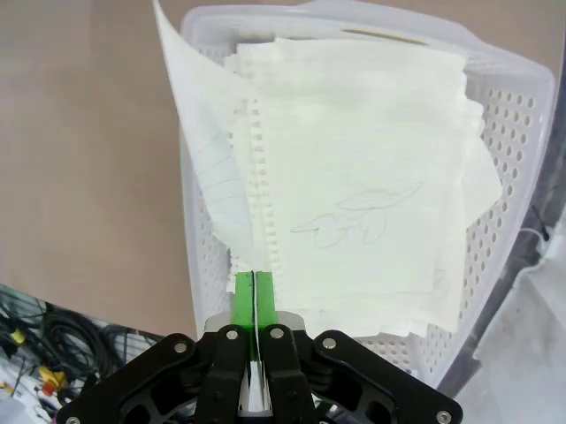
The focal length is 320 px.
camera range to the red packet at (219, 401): Red packet not visible.
the surface at (392, 280) depth value: 26.1 cm.
sensor-to-surface at (493, 356) distance: 128.3 cm.
